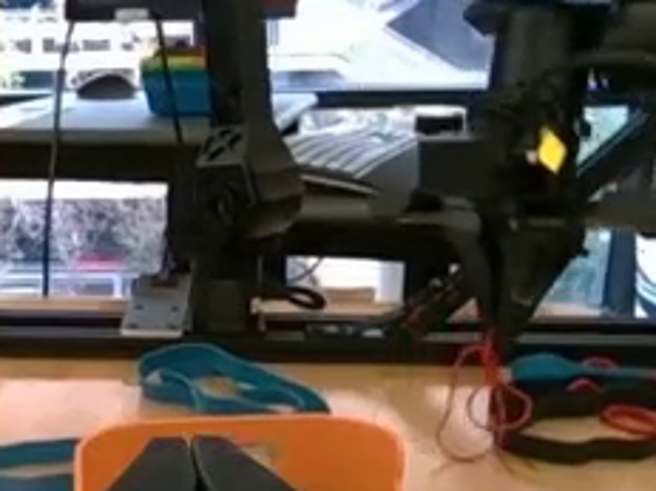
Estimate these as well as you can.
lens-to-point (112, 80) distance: 1.32 meters
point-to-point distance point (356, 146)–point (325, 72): 2.28 meters
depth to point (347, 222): 0.99 meters
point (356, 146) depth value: 1.27 meters
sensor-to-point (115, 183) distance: 1.03 meters
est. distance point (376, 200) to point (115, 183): 0.29 meters
